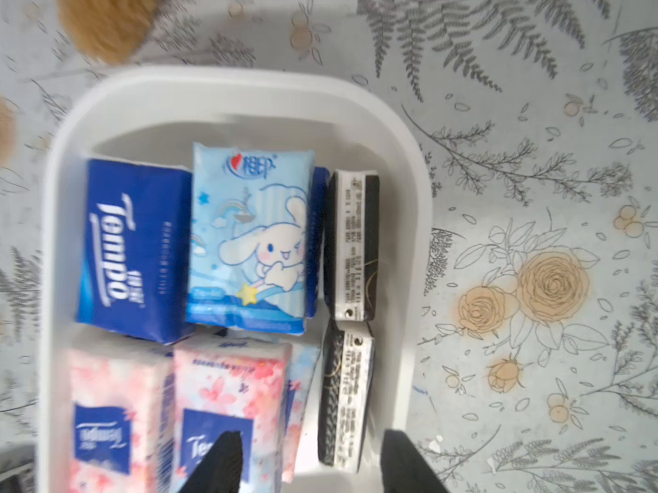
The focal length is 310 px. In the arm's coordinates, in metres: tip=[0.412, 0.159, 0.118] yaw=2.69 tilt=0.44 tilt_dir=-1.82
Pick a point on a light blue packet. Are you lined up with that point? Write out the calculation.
Light blue packet: at (251, 186)
Where the gripper would land: (322, 386)
Error right in the picture: about -0.028 m
Error up in the picture: about 0.081 m
Picture right, in the arm's axes = (cos(yaw), sin(yaw)) = (cos(2.69), sin(2.69)) = (-0.900, 0.436)
Picture up, in the arm's axes = (-sin(yaw), cos(yaw)) = (-0.436, -0.900)
Move = error right * picture right + error up * picture up = -0.028 * (-0.900, 0.436) + 0.081 * (-0.436, -0.900) = (-0.010, -0.085) m
New position = tip + move = (0.412, 0.159) + (-0.010, -0.085) = (0.402, 0.074) m
Length of the move = sqrt((-0.010)^2 + (-0.085)^2) = 0.086 m
Lined up (within 0.02 m)? 0.086 >= 0.02, so no
